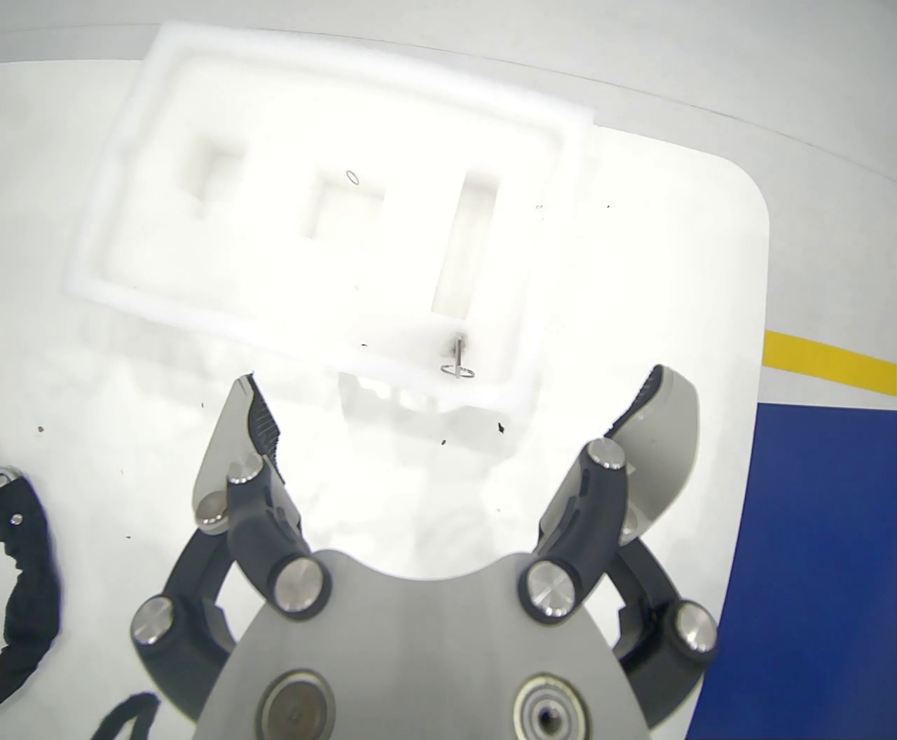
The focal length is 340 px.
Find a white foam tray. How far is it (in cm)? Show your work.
Position in the image: (350, 209)
Endpoints: (110, 140), (552, 267)
Span in the image = √((552 − 110)² + (267 − 140)²) = 460 px
Physical span ≈ 30.7 cm
Distance from the camera = focal length × physical span / span in the image = 340 × 30.7 / 460 = 22.7 cm
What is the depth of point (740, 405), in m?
0.254
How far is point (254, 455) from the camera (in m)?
0.091
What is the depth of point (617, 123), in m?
0.903
